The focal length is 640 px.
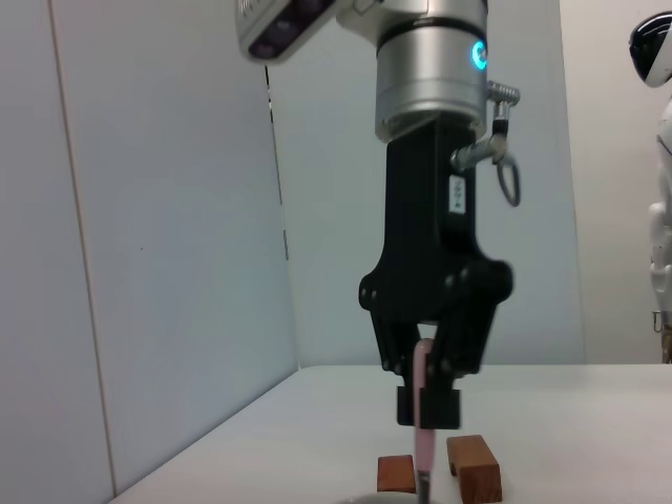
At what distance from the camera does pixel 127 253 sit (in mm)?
615

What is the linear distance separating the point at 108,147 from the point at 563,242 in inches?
22.52

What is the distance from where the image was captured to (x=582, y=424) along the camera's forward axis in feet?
2.01

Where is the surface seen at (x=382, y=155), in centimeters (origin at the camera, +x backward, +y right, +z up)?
(-88.8, 7.5, 13.7)

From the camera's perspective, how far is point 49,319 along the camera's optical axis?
52.4cm

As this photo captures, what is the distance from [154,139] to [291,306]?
36.6 cm

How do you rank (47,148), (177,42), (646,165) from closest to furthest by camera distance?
(47,148)
(177,42)
(646,165)

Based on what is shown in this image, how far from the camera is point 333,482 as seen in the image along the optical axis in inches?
21.82

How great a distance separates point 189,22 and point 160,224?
24.6 cm

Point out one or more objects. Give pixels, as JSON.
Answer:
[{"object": "pink spoon", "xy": [422, 426]}]

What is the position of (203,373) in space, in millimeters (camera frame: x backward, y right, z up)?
(-722, -141, -134)

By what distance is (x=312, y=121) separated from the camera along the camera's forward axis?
0.91m

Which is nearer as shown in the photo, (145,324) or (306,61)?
(145,324)

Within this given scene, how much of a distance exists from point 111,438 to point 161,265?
0.18 m

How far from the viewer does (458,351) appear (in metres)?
0.31

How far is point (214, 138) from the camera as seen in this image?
2.535 ft

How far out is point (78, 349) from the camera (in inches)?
21.66

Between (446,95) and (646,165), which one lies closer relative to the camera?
(446,95)
